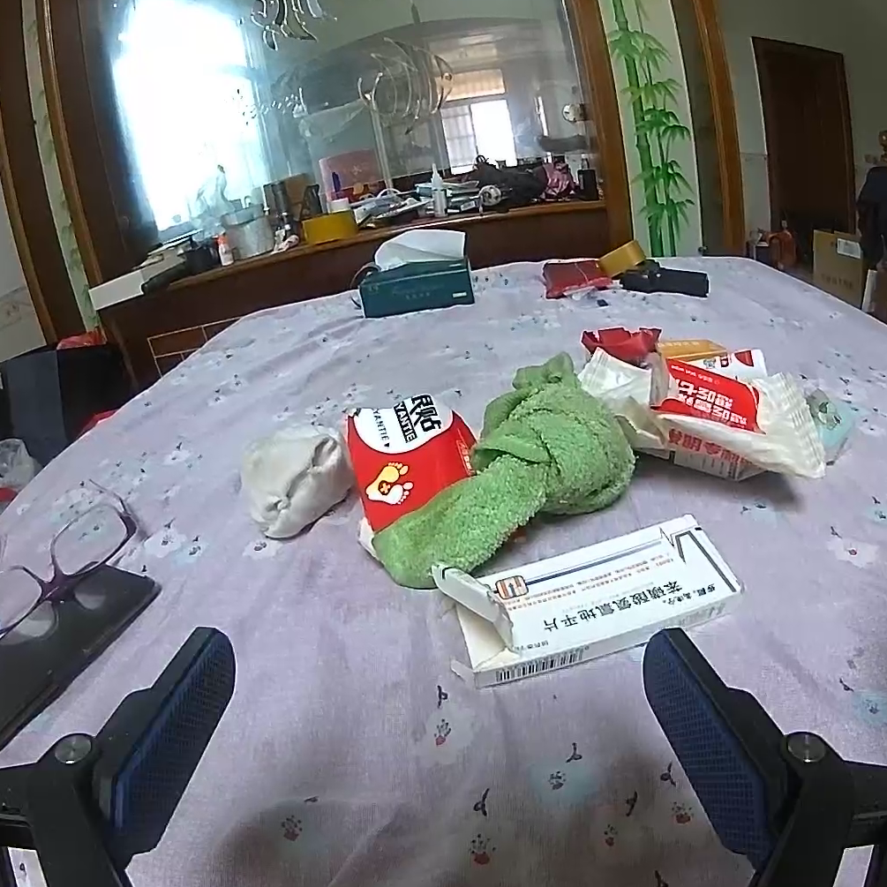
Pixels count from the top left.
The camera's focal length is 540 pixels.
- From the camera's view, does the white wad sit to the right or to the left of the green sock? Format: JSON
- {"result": "left"}
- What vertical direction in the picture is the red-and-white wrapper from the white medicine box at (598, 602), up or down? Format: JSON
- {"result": "up"}
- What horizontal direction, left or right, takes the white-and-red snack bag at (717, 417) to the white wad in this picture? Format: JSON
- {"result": "left"}
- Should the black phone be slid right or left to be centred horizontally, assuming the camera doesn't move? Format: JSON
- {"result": "right"}
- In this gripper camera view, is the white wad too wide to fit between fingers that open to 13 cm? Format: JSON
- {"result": false}
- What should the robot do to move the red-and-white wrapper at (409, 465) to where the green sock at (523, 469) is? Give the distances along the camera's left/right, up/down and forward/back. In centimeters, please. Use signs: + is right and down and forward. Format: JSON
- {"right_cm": 5.1, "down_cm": 0.3, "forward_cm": -3.6}
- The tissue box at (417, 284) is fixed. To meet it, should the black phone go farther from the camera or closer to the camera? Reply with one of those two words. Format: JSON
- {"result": "farther"}
